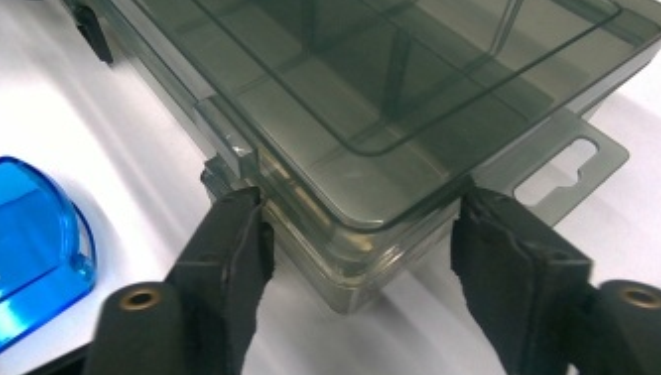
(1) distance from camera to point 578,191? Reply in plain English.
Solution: That's 0.111 m.
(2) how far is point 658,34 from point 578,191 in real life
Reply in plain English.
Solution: Close to 0.059 m.
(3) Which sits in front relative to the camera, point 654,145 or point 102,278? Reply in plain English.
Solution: Going with point 102,278.
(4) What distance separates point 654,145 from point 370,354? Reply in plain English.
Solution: approx 0.139 m
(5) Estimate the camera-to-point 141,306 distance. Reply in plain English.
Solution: 0.061 m or so.
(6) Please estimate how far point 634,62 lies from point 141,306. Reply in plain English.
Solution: About 0.129 m apart.
